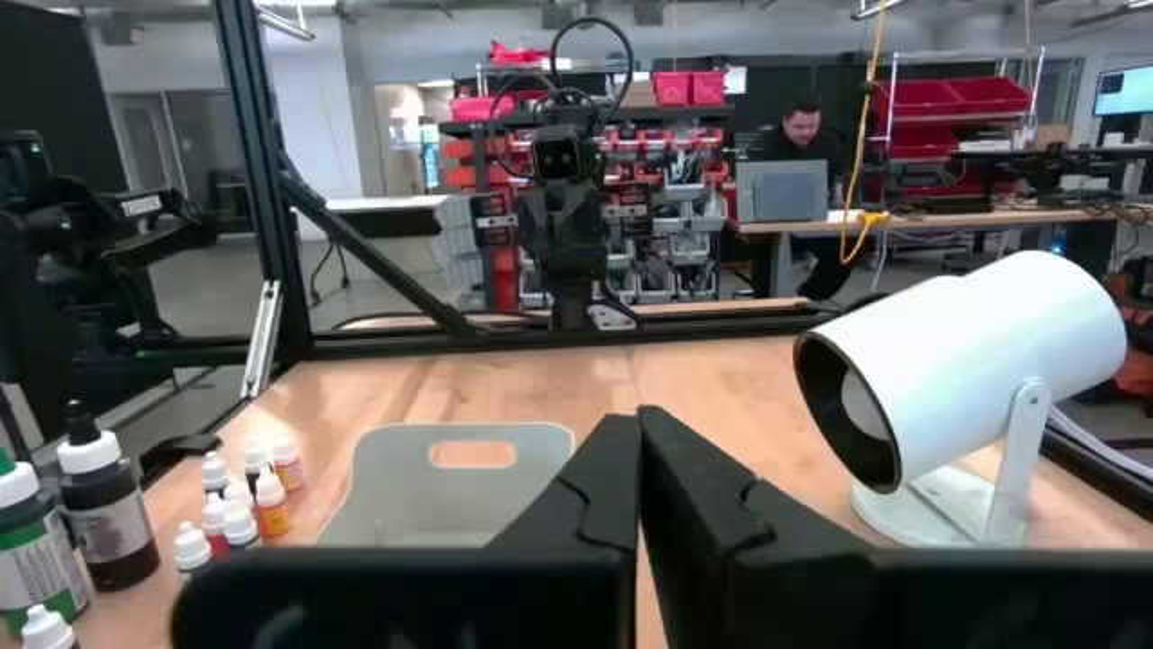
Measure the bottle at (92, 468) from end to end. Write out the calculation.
Actual span ≈ 11.7 cm
Edges: (71, 403), (131, 584)
Span in the image = √((131 - 71)² + (584 - 403)²) = 191 px
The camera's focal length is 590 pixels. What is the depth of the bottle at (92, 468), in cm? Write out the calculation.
Distance from the camera = focal length · actual span / span in the image = 590 · 11.7 / 191 = 36.1 cm
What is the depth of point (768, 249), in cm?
258.2
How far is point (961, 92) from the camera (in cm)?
367.7
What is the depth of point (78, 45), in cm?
232.6
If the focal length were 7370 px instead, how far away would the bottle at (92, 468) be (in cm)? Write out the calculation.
Distance from the camera = focal length · actual span / span in the image = 7370 · 11.7 / 191 = 451.5 cm
